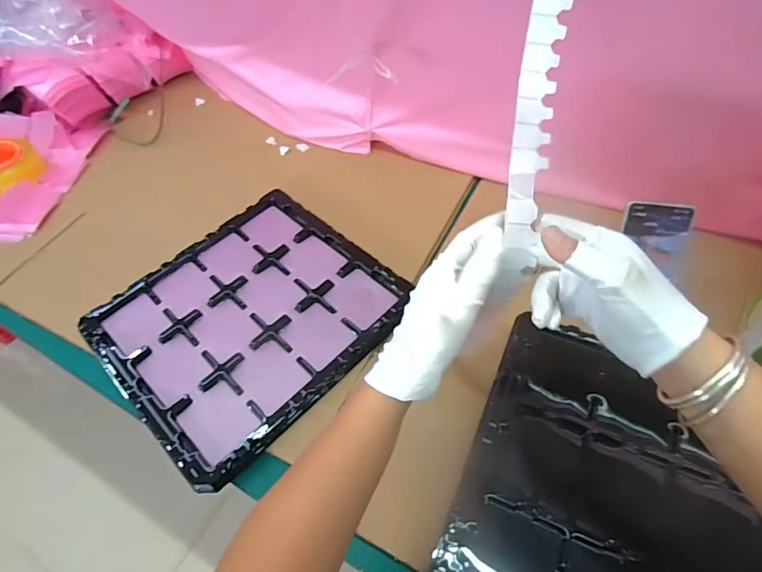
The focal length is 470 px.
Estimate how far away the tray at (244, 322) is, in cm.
67.4
